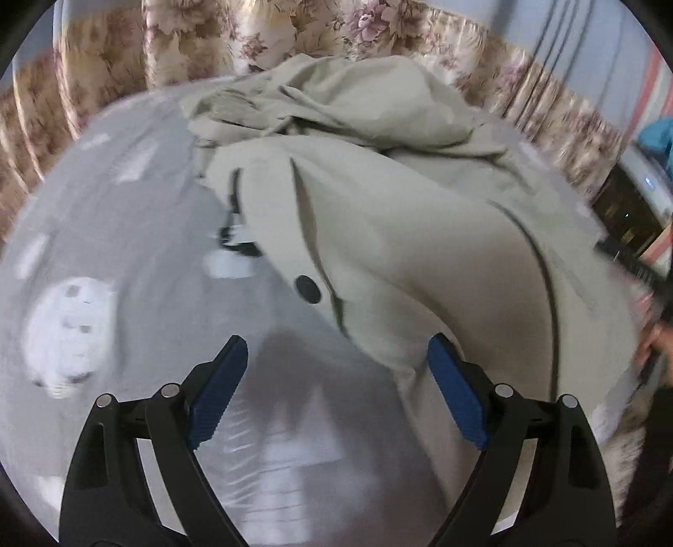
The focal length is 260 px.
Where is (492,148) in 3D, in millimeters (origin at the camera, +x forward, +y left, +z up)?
(258, -196, 152)

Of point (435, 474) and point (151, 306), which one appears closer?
point (435, 474)

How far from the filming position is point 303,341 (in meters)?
0.133

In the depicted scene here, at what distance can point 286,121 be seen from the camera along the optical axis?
0.194 m

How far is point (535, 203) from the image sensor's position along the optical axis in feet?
0.761

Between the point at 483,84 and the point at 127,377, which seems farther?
the point at 483,84

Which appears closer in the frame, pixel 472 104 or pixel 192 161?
pixel 192 161

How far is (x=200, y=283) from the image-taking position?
142 mm

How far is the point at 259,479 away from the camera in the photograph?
89 millimetres

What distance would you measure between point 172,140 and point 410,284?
11.56 inches

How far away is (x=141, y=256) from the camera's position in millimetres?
143

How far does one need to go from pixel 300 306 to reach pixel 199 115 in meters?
0.245

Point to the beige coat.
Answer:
[420, 234]

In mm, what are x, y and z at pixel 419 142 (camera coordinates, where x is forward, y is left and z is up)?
(219, -80, 121)

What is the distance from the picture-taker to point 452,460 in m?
0.098

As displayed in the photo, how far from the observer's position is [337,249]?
0.398ft

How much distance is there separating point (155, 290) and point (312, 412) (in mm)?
116

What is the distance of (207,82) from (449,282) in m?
0.536
